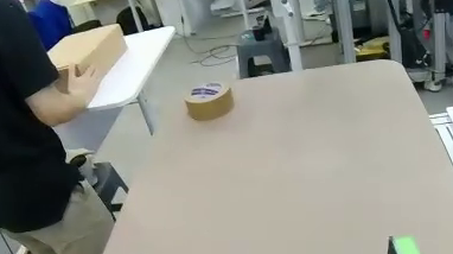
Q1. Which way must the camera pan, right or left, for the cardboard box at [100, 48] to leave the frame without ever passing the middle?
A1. right

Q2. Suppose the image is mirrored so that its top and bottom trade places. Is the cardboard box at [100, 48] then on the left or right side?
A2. left

